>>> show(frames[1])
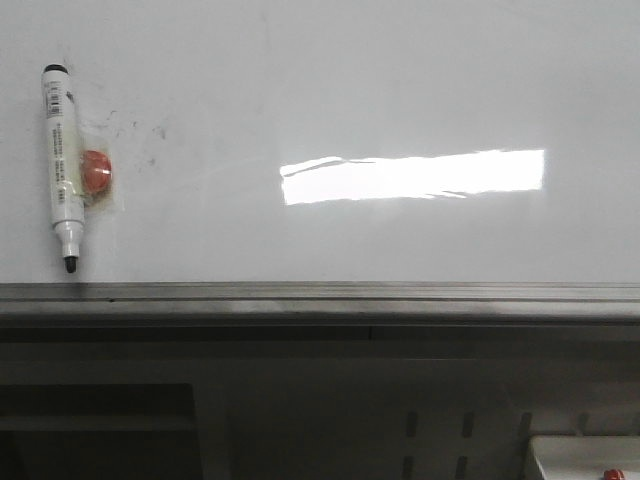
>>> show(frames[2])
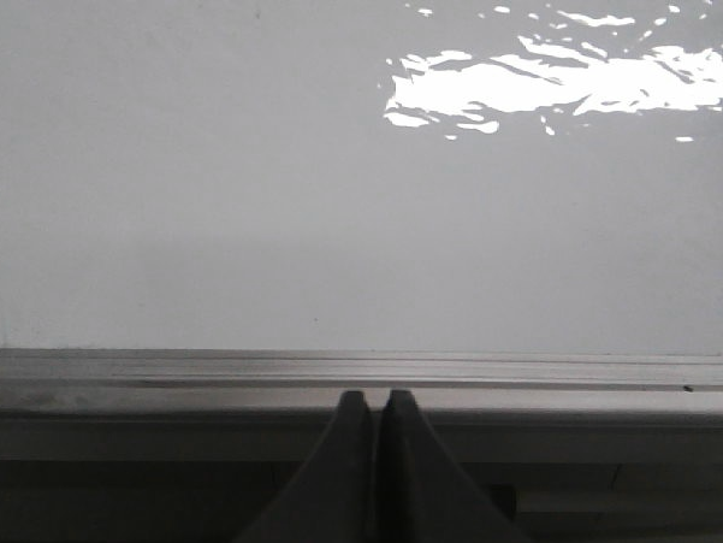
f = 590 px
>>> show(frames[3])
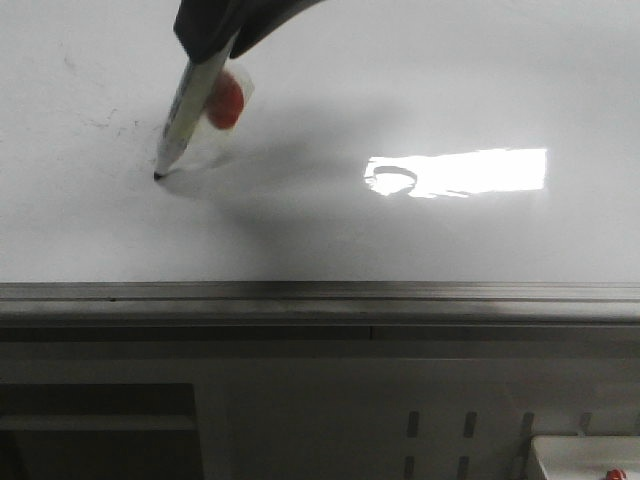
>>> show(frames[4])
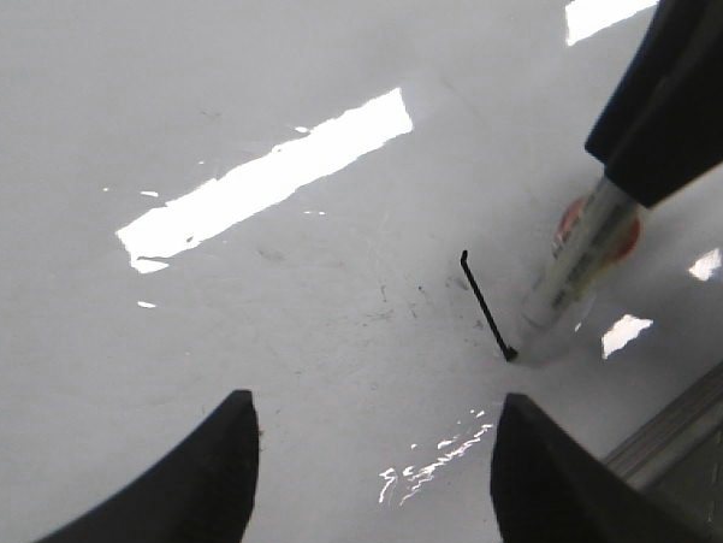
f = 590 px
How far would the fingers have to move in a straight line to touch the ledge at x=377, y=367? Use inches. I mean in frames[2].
Roughly 2.7 inches.
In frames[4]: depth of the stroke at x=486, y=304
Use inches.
The depth is 10.3 inches.
